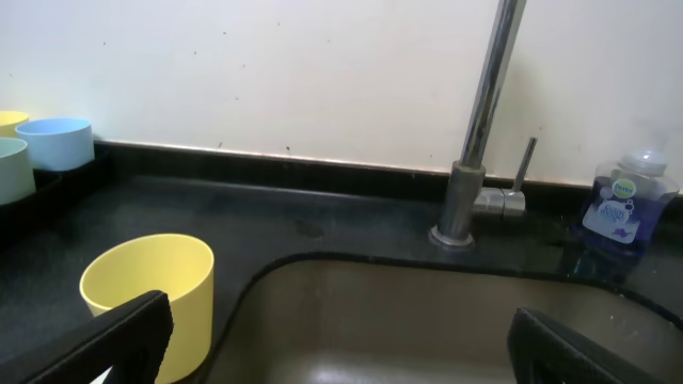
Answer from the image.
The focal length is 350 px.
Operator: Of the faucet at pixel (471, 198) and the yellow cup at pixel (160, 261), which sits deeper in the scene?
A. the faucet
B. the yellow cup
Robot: A.
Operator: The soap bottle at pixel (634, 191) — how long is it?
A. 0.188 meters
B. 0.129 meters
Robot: B.
